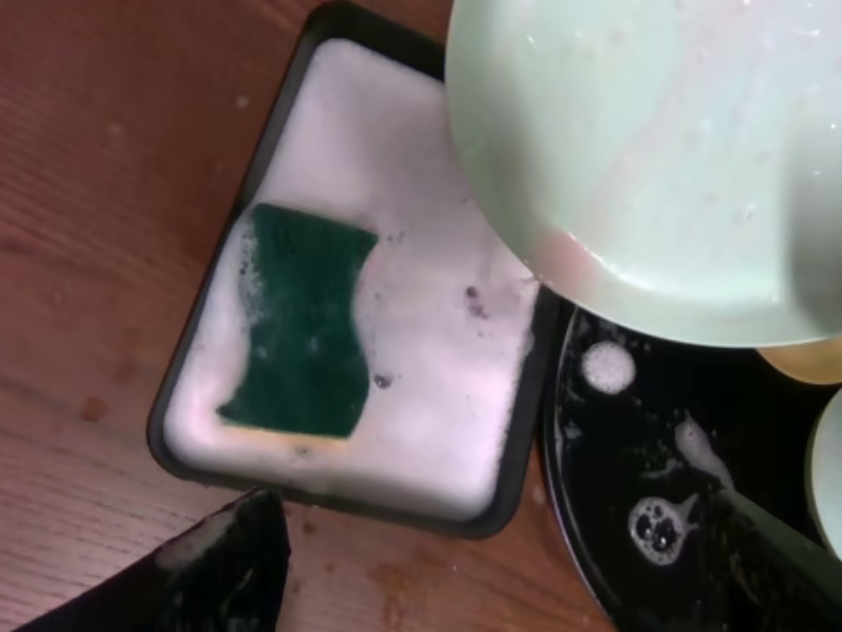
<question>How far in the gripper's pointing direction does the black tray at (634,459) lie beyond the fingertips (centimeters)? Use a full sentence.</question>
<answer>Only counting the approach direction, the black tray at (634,459) is forward of the fingertip plane by 23.1 cm.</answer>
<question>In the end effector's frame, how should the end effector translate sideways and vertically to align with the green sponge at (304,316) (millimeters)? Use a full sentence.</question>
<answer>The gripper should go 99 mm to the left and 58 mm down.</answer>
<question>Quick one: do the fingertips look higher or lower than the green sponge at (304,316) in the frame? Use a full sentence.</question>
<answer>In the frame, the fingertips appear lower than the green sponge at (304,316).</answer>
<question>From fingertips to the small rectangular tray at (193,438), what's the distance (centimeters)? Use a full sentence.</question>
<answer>Measured at the fingertips, my distance to the small rectangular tray at (193,438) is 23.4 cm.</answer>
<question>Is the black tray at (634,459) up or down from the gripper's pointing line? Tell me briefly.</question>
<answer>Move the gripper down.</answer>
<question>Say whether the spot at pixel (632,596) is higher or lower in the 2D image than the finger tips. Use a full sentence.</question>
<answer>In the 2D image, the spot at pixel (632,596) appears lower than the finger tips.</answer>
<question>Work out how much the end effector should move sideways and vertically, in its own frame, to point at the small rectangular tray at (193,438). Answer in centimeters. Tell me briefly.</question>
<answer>It's 14.7 cm to the left and 10.3 cm down.</answer>
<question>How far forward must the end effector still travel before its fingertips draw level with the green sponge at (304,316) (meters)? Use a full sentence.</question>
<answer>Along the gripper's pointing direction, the green sponge at (304,316) lies ahead of the fingertips by 0.195 m.</answer>
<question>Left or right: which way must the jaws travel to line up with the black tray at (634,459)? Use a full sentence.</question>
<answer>Compared with the jaws, the black tray at (634,459) is off to the right.</answer>
